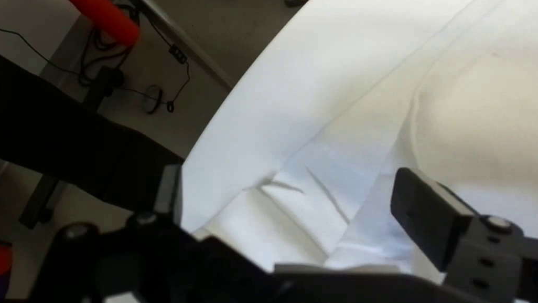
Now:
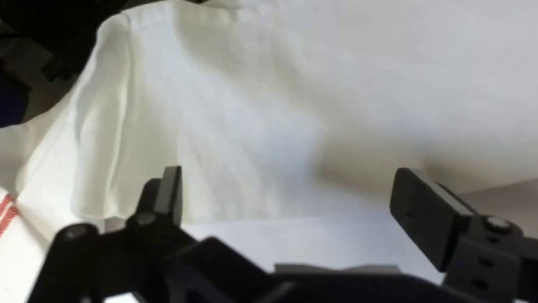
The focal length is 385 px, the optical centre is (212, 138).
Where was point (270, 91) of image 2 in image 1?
[362, 125]
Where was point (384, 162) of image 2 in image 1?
[531, 146]
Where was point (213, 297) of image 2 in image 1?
on the gripper
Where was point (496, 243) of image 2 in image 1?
on the gripper
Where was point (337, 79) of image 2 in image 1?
[429, 89]
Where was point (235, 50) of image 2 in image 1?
[302, 102]
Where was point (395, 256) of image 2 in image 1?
out of view
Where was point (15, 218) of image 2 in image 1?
out of view
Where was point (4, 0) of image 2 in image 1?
[21, 143]
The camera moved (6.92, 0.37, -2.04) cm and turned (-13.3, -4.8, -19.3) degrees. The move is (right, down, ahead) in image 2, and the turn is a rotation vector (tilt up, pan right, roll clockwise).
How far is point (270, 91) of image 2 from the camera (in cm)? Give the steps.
Same point in image 1: (362, 125)
Lens distortion: small
Without the rotation = (362, 125) rotated by (13.3, 4.8, 19.3) degrees = (414, 93)
Disparity in x = 414 - 270 = 144 px
Pixels from centre = 414 - 212 = 202 px
Depth = (focal length * move right - pixels from centre * move ahead) / disparity = (385 * 6.92 - 202 * (-2.04)) / 144 = (2664.2 - (-412.08)) / 144 = 3076.28 / 144 = 21.4 cm
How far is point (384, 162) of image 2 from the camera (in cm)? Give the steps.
Same point in image 1: (531, 146)
Lens distortion: small
Without the rotation = (531, 146) rotated by (13.3, 4.8, 19.3) degrees = (578, 173)
Disparity in x = 578 - 384 = 194 px
Pixels from centre = 578 - 212 = 366 px
Depth = (focal length * move right - pixels from centre * move ahead) / disparity = (385 * 6.92 - 366 * (-2.04)) / 194 = (2664.2 - (-746.64)) / 194 = 3410.84 / 194 = 17.6 cm
